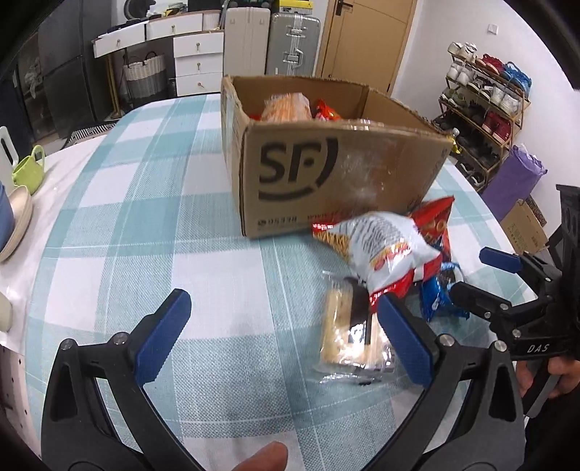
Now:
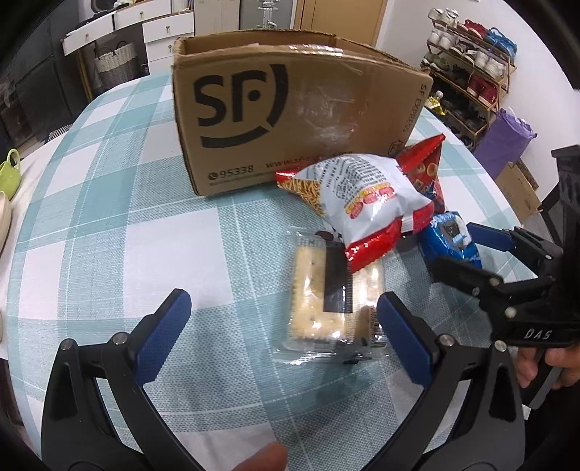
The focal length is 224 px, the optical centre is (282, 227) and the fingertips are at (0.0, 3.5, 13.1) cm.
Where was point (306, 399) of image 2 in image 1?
[326, 412]
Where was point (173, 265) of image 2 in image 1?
[220, 295]
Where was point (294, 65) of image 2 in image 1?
[344, 139]
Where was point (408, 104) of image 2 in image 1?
[430, 167]
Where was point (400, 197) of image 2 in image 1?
[414, 253]
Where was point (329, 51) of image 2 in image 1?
[373, 126]
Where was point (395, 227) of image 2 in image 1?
[408, 277]
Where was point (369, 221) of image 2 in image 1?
[389, 273]
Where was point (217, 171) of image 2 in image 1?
[266, 219]
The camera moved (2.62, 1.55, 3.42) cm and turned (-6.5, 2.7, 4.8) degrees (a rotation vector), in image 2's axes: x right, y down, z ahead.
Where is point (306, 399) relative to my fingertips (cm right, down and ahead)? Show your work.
Match in image 1: (326, 412)
Lens distortion: too large to triangulate
Depth ≈ 11.9 cm
Right of the camera ≈ 1.6 cm
Down from the camera ≈ 11.8 cm
From the fingertips = (right, down, depth) - fingertips = (1.6, 11.8, 11.9) - (0.0, 3.5, 13.1) = (1.6, 8.3, -1.2) cm
If I closed now, would that point be between the fingertips? no
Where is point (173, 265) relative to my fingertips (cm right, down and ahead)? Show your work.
Match in image 1: (220, 295)
Lens distortion: too large to triangulate
Depth ≈ 16.4 cm
Right of the camera ≈ -8.8 cm
Down from the camera ≈ 3.1 cm
From the fingertips = (right, down, depth) - fingertips = (-8.8, 3.1, 16.4) - (0.0, 3.5, 13.1) = (-8.8, -0.4, 3.3) cm
If I closed now, would that point be between the fingertips? no
